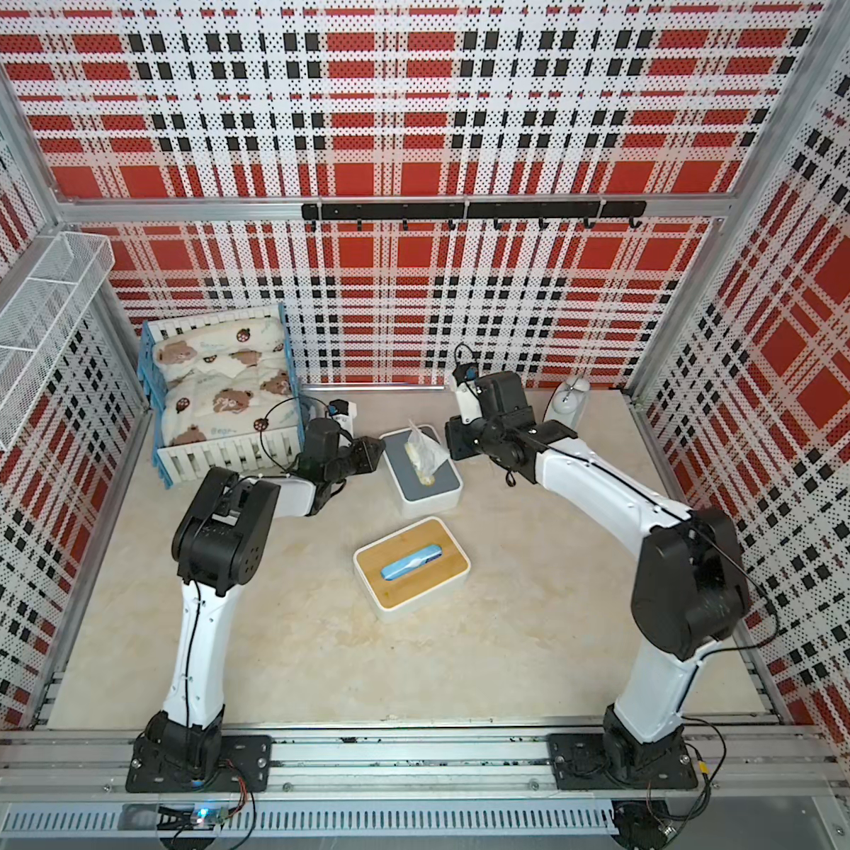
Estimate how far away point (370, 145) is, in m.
0.85
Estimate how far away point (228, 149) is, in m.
0.85
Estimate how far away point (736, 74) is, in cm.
77.6
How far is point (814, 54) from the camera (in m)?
0.74
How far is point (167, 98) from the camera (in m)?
0.79
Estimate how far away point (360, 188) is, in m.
0.92
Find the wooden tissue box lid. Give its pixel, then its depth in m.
(397, 567), 0.900 m
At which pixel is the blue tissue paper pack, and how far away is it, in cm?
(397, 568), 89.9 cm
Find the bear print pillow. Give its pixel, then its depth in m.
(231, 378), 1.145 m
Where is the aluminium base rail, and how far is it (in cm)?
(331, 788), 74.3 cm
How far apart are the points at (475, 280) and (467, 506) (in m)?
0.47
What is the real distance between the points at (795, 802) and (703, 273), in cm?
88.0
